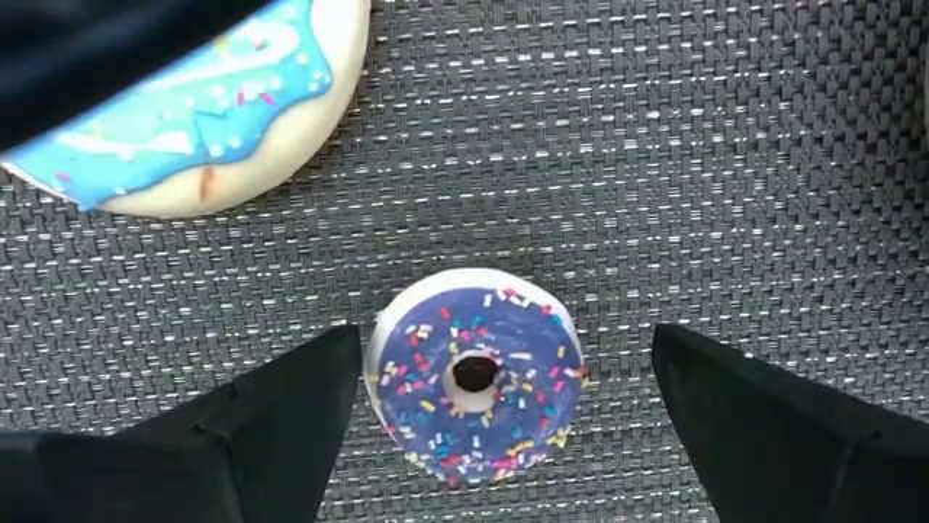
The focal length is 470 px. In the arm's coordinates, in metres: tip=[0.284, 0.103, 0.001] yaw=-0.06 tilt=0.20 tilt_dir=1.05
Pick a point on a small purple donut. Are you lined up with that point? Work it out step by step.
Small purple donut: at (475, 372)
Spot straight below the gripper: (511, 348)
Offset right in the image ≈ -0.009 m
Offset up in the image ≈ -0.004 m
Image right, in the arm's axes = (cos(yaw), sin(yaw)) = (cos(-0.06), sin(-0.06)) = (0.998, -0.060)
Image up, in the arm's axes = (-sin(yaw), cos(yaw)) = (0.060, 0.998)
Move = offset right * image right + offset up * image up = -0.009 * (0.998, -0.060) + (-0.004) * (0.060, 0.998) = (-0.009, -0.003) m
Goal = tip + move = (0.284, 0.103) + (-0.009, -0.003) = (0.275, 0.100) m
Length of the move = sqrt((-0.009)^2 + (-0.003)^2) = 0.009 m
Lined up (within 0.02 m)? 0.009 < 0.02, so yes
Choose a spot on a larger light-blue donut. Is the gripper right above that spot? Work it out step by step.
Larger light-blue donut: at (218, 100)
Spot straight below the gripper: (511, 348)
Offset right in the image ≈ -0.052 m
Offset up in the image ≈ 0.051 m
Image right, in the arm's axes = (cos(yaw), sin(yaw)) = (cos(-0.06), sin(-0.06)) = (0.998, -0.060)
Image up, in the arm's axes = (-sin(yaw), cos(yaw)) = (0.060, 0.998)
Move = offset right * image right + offset up * image up = -0.052 * (0.998, -0.060) + 0.051 * (0.060, 0.998) = (-0.049, 0.054) m
Goal = tip + move = (0.284, 0.103) + (-0.049, 0.054) = (0.235, 0.157) m
Length of the move = sqrt((-0.049)^2 + 0.054^2) = 0.073 m
Lined up (within 0.02 m)? 0.073 >= 0.02, so no
